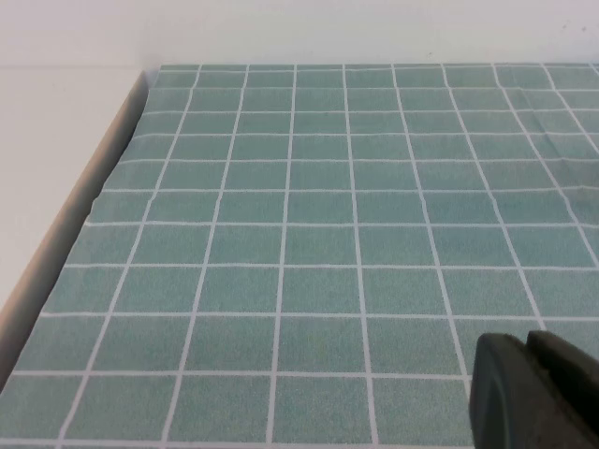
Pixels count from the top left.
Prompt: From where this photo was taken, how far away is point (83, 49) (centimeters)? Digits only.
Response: 57.7

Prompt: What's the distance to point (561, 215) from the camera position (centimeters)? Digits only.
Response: 38.9

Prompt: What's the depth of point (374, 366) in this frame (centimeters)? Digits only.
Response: 29.4

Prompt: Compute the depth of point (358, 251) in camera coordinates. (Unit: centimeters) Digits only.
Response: 36.4

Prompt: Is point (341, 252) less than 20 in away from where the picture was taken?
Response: yes

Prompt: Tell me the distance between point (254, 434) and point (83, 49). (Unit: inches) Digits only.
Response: 18.2

